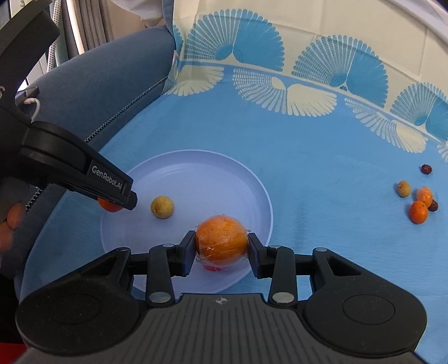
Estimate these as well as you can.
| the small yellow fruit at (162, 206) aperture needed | 2.7 centimetres |
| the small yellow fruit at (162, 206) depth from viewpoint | 23.5 centimetres |
